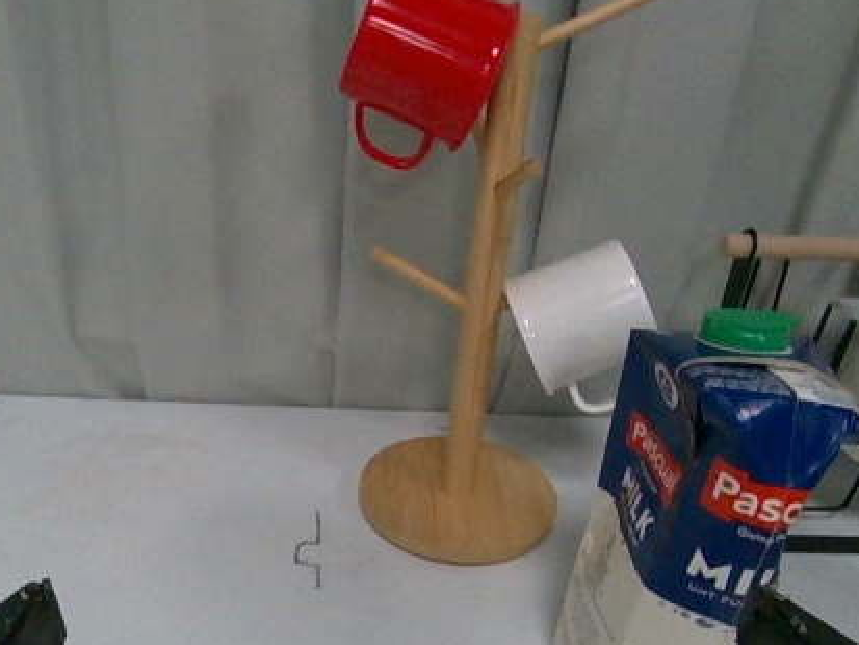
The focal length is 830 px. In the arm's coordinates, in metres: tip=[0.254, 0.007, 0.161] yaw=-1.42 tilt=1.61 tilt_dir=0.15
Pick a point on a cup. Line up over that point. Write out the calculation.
Cup: at (429, 44)
Spot straight below the gripper: below the image
Offset right in the image ≈ 0.046 m
Offset up in the image ≈ 0.324 m
Image right, in the arm's axes = (cos(yaw), sin(yaw)) = (cos(-1.42), sin(-1.42)) = (0.150, -0.989)
Image up, in the arm's axes = (-sin(yaw), cos(yaw)) = (0.989, 0.150)
Move = offset right × image right + offset up × image up = 0.046 × (0.150, -0.989) + 0.324 × (0.989, 0.150) = (0.327, 0.003) m
Goal = tip + move = (0.254, 0.007) + (0.327, 0.003) = (0.581, 0.010) m
Distance to move = √(0.327² + 0.003²) = 0.327 m
Lined up before the move (within 0.02 m)? 0.327 ≥ 0.02, so no
